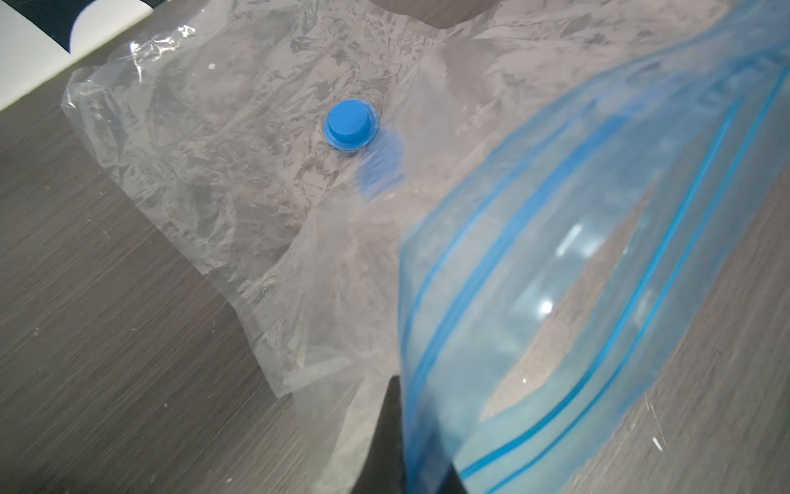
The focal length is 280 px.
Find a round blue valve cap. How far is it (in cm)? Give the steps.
Pixel: (352, 119)
Opposite edges: (323, 124), (377, 124)
Apparent size = 377 - 323 = 54 px
Real size ≈ 4.8 cm
Distance = focal length * real size / apparent size = 280 * 4.8 / 54 = 24.9 cm
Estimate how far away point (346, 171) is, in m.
0.242
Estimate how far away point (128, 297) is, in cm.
22.6
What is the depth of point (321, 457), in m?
0.197
